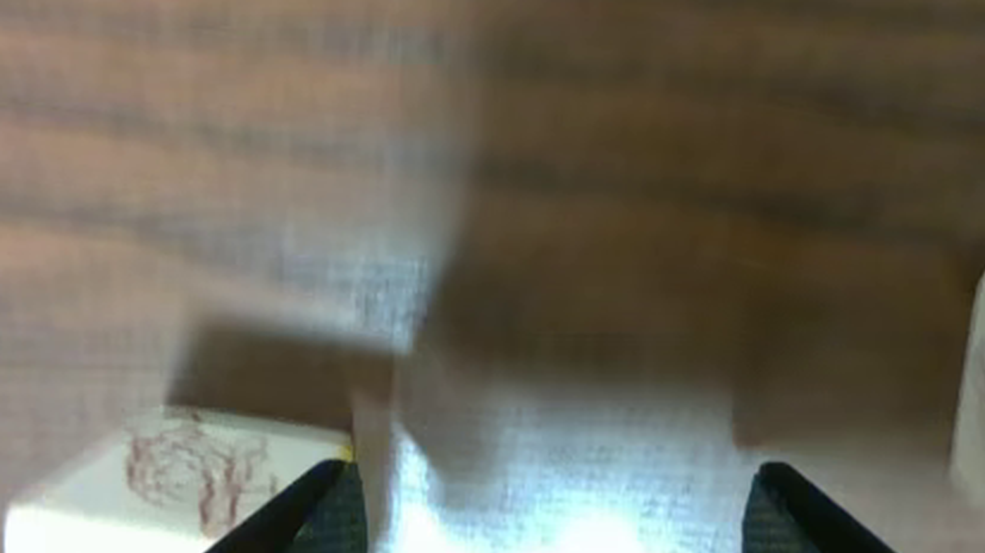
Query: Give the along-axis distance from the fingertip plane to the faint reddish drawing located at (203, 473). Use metres. Return JSON.
Result: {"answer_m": 0.005}
Query: Where does the faint reddish drawing located at (203, 473) sit laterally compared with the fingertips, in metres? Return JSON. Use signs: + is right.
Result: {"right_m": -0.044}
